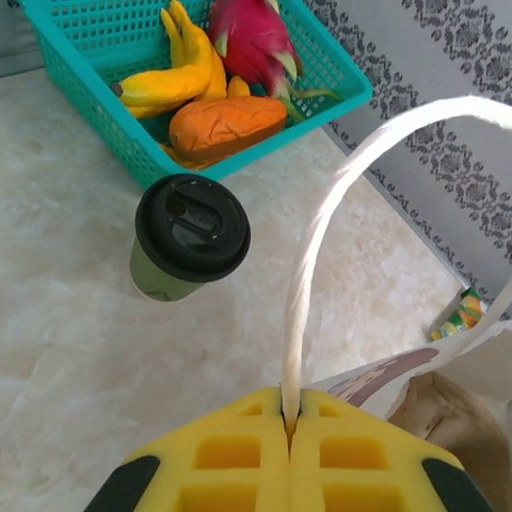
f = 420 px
Operator: What vertical jog, in the end effector's frame, puts the fingertips in line with the white twisted-paper handle, in cm? Roughly is fine. Just the number. Use signs: + is down.
Robot: -4
Operator: Where does the black lid sit, left or right, with respect to the gripper?
Robot: left
